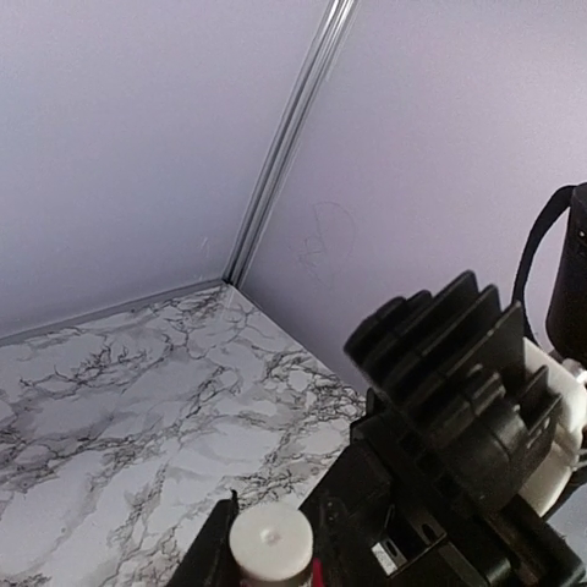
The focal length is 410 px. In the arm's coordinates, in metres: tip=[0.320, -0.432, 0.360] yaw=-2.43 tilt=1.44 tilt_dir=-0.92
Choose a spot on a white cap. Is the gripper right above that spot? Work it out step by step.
White cap: pixel (270, 538)
Spot straight below the gripper: (280, 517)
Offset right in the image ~ -0.009 m
Offset up in the image ~ -0.015 m
Image right, in the arm's axes = (cos(yaw), sin(yaw)) = (cos(-2.43), sin(-2.43)) = (-0.757, -0.653)
Image up, in the arm's axes = (-sin(yaw), cos(yaw)) = (0.653, -0.757)
Move = offset right * image right + offset up * image up = -0.009 * (-0.757, -0.653) + (-0.015) * (0.653, -0.757) = (-0.003, 0.017) m
New position = tip + move = (0.320, -0.432) + (-0.003, 0.017) = (0.317, -0.415) m
Length of the move = sqrt((-0.003)**2 + 0.017**2) = 0.017 m
Lined up (within 0.02 m)? 0.017 < 0.02, so yes
